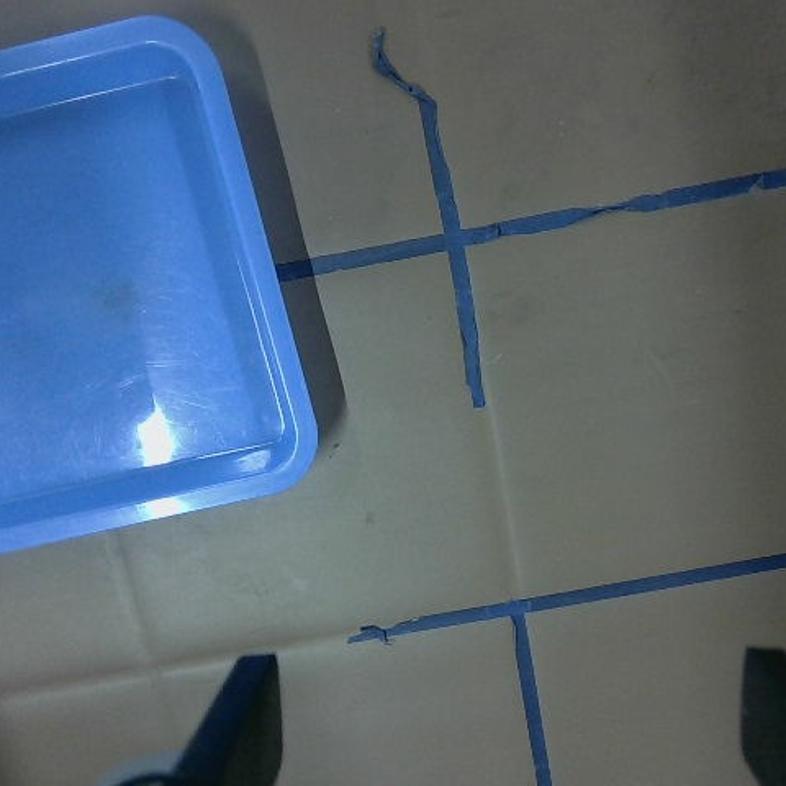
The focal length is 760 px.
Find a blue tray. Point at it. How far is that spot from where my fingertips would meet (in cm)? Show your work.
Where the fingertips would meet: at (506, 667), depth ≈ 16.0 cm
Blue tray: at (113, 377), depth ≈ 45.8 cm
Forward = object depth − fingertip depth = 45.8 − 16.0 = 29.8 cm
Right of the fingertips ≈ -21.4 cm
Down from the fingertips ≈ -6.7 cm
Straight-line distance = √(forward² + right² + down²) = √(29.8² + (-21.4)² + (-6.7)²) = 37.3 cm
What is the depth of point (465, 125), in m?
0.428
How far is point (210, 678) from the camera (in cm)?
50.8
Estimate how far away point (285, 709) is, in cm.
51.3
